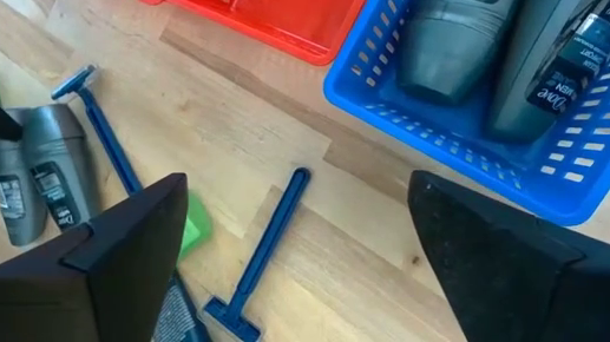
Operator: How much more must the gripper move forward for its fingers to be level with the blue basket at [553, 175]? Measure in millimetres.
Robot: 55
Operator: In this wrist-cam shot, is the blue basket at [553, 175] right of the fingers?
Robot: Yes
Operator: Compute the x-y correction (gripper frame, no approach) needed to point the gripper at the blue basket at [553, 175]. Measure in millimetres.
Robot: 116 right / 23 down
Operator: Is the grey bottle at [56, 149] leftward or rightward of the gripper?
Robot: left
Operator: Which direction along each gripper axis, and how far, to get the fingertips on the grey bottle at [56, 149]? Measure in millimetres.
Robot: 167 left / 57 down / 159 forward
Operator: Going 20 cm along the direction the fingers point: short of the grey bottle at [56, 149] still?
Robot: No
